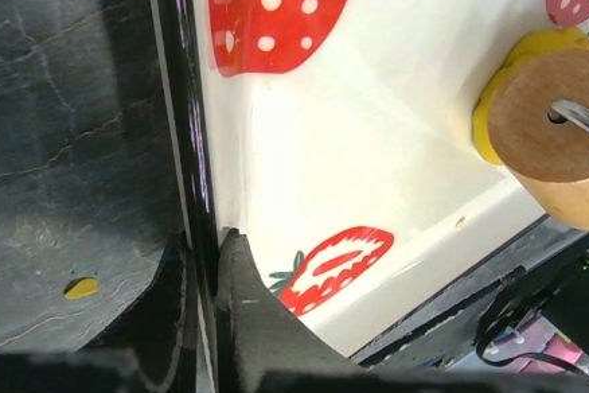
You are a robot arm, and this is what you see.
gripper lateral delta to the small wooden rolling pin at (x=586, y=185) ... 10.7 cm to the right
estimated depth of the small wooden rolling pin at (x=586, y=185) ... 16.4 cm
